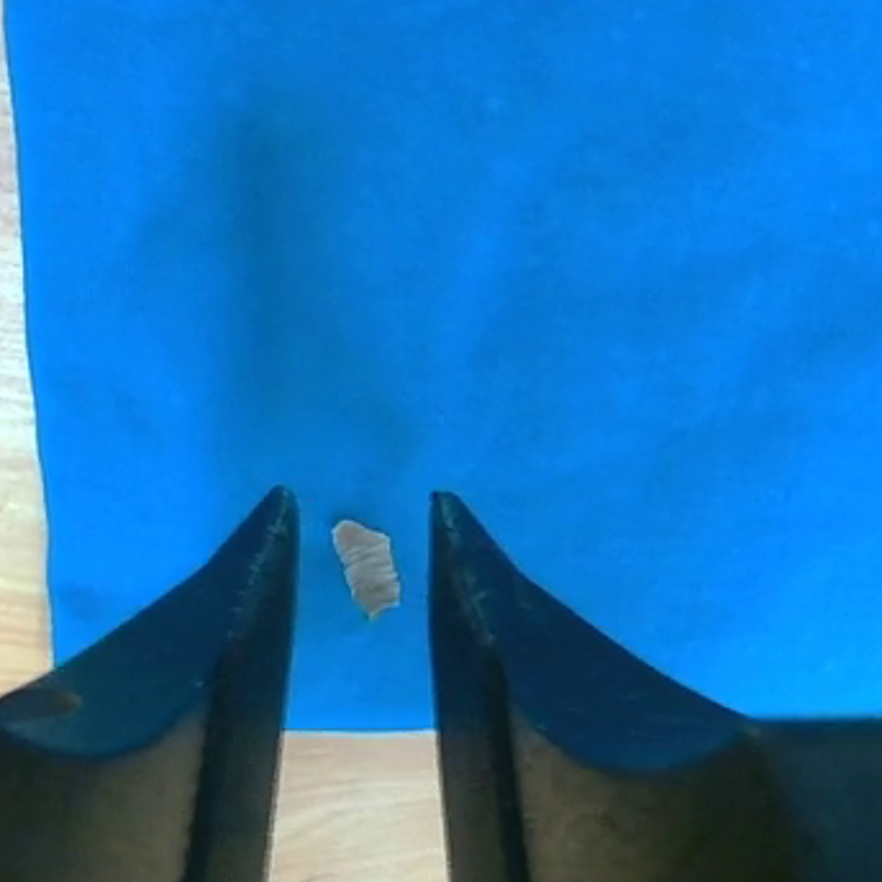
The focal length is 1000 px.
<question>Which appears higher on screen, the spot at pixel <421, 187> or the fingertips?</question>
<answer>The spot at pixel <421, 187> is higher in the shot.</answer>
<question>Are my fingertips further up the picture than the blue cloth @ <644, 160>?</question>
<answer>No.</answer>
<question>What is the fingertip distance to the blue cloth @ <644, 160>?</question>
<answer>The gap from the gripper tips to the blue cloth @ <644, 160> is around 6.8 cm.</answer>
